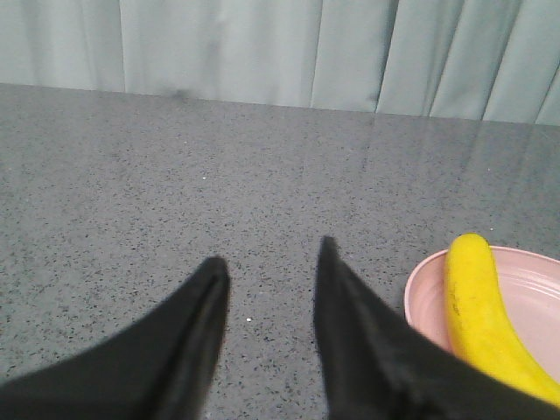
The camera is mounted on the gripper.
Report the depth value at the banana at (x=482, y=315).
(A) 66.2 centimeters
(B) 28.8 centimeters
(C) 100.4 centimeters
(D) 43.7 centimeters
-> (B) 28.8 centimeters
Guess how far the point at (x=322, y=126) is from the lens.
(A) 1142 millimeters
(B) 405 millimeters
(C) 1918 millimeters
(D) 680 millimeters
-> (D) 680 millimeters
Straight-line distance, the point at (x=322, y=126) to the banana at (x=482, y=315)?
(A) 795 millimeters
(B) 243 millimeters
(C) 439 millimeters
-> (C) 439 millimeters
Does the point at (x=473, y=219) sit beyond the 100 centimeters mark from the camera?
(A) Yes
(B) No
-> (B) No
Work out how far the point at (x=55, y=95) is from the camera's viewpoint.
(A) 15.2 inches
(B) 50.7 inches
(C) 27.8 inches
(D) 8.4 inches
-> (C) 27.8 inches
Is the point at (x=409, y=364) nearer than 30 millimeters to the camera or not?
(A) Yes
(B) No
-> (B) No
